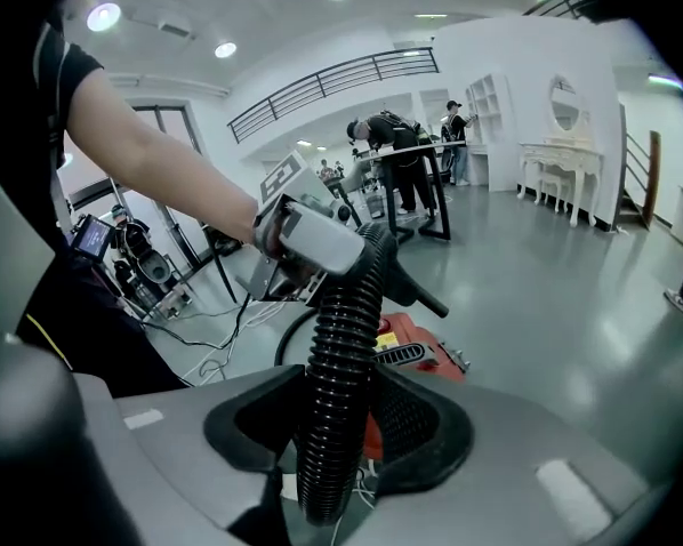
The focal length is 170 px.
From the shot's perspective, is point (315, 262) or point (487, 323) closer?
point (315, 262)

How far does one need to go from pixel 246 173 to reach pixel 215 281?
4.265 metres

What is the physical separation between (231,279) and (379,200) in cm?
231.4

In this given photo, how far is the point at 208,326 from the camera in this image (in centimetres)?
133.3

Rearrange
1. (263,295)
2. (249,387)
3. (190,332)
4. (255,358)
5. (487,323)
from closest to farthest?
(249,387)
(263,295)
(487,323)
(255,358)
(190,332)

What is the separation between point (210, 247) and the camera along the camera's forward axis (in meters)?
1.252

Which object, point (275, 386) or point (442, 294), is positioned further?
point (442, 294)

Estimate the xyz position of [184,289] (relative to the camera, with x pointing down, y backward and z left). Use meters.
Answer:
(0.270, -2.436, 2.802)

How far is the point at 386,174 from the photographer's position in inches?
46.34

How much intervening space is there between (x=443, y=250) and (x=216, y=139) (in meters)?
6.153

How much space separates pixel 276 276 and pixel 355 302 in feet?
0.287

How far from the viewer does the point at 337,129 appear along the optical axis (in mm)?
4826

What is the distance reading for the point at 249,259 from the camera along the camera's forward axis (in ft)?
8.633

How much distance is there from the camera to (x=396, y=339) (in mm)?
290

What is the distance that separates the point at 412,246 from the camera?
142.3 cm

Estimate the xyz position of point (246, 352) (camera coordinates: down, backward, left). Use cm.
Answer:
(50.0, -95.0, 60.4)

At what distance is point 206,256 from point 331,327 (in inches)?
199.87

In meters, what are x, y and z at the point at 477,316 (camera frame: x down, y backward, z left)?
(0.205, -0.694, -0.657)

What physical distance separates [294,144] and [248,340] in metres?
6.365

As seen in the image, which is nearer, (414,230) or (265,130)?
(414,230)

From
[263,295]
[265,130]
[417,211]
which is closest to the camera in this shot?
[263,295]

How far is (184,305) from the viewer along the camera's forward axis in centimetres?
200.0

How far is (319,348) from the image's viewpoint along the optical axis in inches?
4.06
